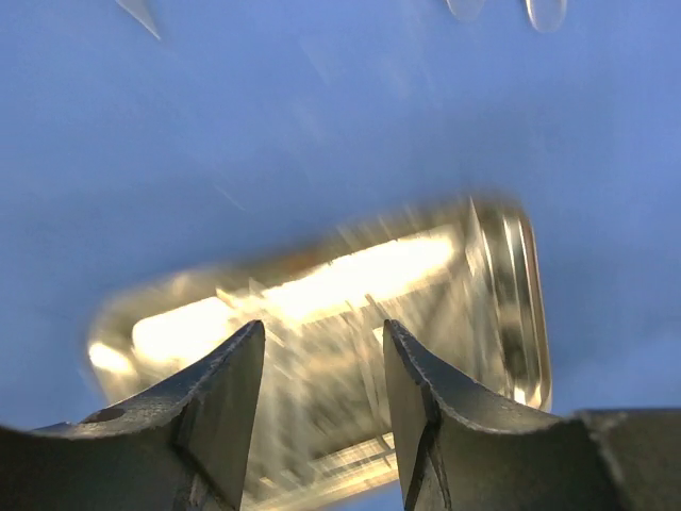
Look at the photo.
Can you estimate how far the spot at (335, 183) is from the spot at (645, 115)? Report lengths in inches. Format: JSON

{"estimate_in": 7.5}

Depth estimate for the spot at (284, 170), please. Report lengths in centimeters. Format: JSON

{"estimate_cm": 21.4}

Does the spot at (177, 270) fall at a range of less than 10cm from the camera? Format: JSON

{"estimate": false}

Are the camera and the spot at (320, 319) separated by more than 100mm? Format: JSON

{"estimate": true}

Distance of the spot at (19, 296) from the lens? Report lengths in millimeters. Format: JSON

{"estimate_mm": 208}

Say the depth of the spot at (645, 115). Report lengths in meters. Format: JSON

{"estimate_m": 0.244}

